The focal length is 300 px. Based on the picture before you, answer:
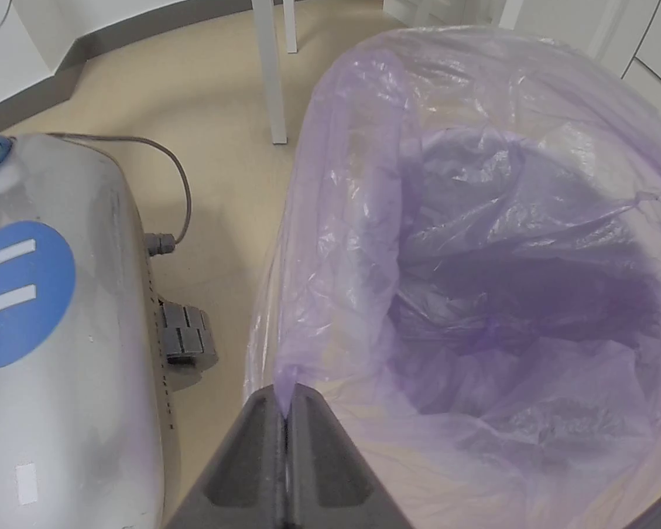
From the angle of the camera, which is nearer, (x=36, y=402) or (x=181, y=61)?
(x=36, y=402)

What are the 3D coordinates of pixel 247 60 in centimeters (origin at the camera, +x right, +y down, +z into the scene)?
(-20.0, -52.7, 65.9)

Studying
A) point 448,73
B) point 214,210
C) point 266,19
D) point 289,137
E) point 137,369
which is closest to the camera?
point 137,369

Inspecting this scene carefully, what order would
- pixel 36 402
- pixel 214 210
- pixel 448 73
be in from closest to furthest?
pixel 36 402 → pixel 448 73 → pixel 214 210

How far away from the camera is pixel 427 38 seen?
6.63 inches

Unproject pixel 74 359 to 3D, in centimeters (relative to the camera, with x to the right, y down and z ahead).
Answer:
(-12.4, 5.1, 11.6)

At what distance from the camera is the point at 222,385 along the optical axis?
1.095 ft

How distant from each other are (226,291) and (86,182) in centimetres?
24.0

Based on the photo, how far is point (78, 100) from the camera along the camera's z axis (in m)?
0.593

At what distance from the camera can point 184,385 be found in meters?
0.311

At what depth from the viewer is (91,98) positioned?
1.955ft

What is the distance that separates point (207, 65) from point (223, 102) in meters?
0.211

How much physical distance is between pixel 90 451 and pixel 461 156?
0.256 meters

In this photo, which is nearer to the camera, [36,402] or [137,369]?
[36,402]

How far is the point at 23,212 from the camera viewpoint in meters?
0.136

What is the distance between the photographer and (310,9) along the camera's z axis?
0.837m

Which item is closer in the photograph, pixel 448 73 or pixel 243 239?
pixel 448 73

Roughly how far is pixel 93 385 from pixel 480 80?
283 millimetres

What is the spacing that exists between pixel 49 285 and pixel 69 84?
0.956 metres

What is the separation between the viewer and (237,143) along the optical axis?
0.510 metres

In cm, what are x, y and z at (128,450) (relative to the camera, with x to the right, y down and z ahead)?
(-9.3, 9.3, 11.5)

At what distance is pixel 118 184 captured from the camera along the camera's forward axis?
19.2 centimetres

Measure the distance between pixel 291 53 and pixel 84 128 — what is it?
570mm
